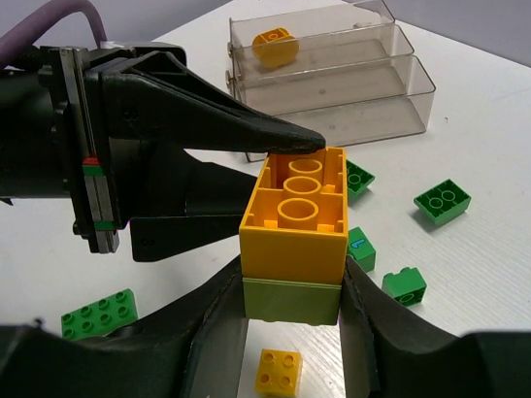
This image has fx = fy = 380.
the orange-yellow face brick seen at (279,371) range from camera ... 29 cm
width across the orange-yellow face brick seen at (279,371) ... 3 cm
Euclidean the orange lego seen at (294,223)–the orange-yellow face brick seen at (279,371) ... 21 cm
